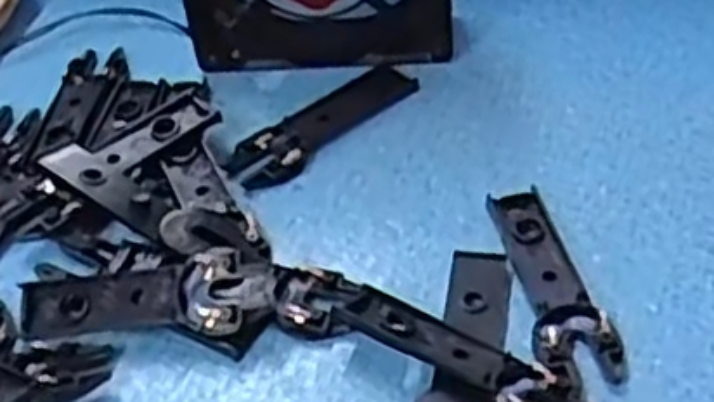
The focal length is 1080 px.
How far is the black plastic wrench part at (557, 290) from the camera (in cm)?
38.9
